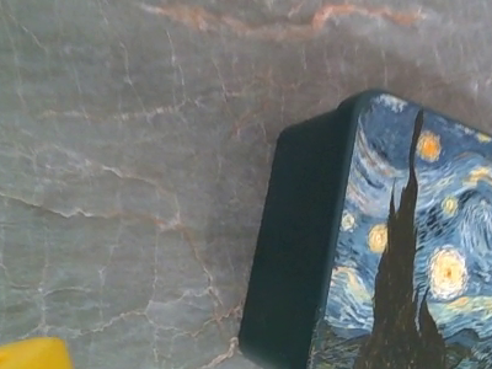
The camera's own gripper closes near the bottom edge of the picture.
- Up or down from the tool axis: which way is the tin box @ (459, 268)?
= down
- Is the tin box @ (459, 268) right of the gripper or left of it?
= right
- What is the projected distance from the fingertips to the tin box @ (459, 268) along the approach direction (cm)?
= 10.5
